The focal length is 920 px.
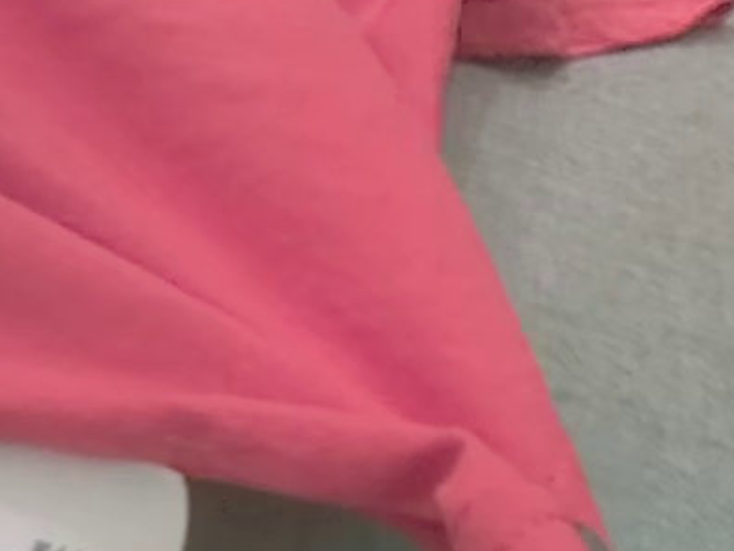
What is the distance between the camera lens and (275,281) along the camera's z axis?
14.0 cm

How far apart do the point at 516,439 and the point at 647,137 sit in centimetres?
12.7

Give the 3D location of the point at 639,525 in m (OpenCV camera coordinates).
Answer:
(0.043, 0.039, 0.138)

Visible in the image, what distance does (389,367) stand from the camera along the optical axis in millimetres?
129

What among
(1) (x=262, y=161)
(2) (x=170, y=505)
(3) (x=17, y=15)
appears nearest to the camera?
(2) (x=170, y=505)

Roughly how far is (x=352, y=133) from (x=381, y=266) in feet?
0.09

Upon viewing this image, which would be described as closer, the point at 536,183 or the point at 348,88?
the point at 348,88

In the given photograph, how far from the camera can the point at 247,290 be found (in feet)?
0.45

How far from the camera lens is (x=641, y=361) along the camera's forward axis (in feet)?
0.54

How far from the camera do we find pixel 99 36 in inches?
6.65

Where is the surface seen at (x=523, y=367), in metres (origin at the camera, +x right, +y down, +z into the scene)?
(0.022, 0.012, 0.127)

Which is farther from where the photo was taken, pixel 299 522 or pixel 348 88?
pixel 348 88

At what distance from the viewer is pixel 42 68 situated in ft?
0.55

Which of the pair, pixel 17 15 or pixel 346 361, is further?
pixel 17 15

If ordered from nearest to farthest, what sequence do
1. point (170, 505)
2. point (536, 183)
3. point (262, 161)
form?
point (170, 505), point (262, 161), point (536, 183)

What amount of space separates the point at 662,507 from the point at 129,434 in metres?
0.08

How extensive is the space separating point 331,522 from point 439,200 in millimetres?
52

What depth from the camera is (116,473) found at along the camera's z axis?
0.373ft

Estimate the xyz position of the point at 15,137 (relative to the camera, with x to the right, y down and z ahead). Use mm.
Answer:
(-50, -19, 151)

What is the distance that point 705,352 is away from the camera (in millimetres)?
169

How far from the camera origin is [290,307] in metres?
0.14

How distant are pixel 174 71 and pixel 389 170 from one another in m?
0.04

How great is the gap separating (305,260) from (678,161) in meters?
0.11
